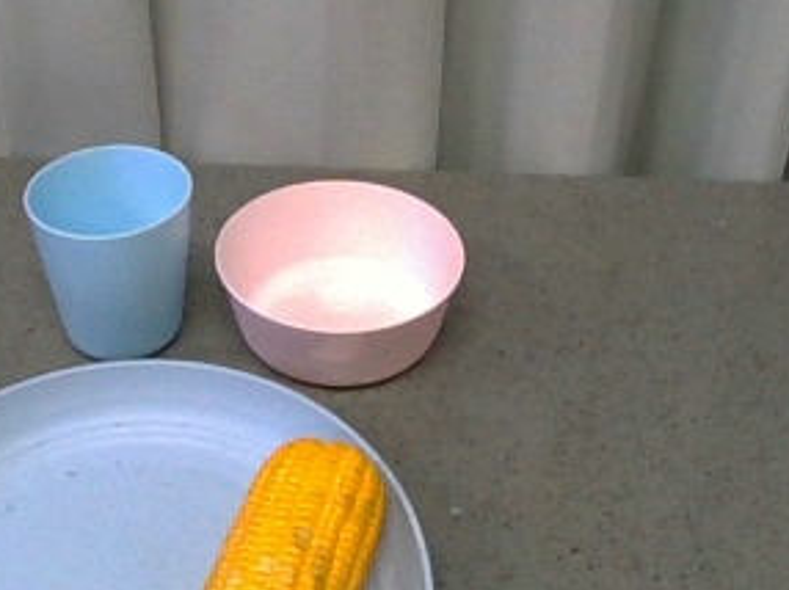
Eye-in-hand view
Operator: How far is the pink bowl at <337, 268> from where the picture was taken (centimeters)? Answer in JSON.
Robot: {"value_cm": 58.5}
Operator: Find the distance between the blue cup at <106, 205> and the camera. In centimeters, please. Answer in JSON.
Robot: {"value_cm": 54.8}
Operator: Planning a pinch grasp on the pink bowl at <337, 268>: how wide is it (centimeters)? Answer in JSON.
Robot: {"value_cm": 11.4}
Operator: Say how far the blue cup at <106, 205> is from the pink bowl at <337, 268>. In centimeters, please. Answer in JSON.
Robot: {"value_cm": 12.8}
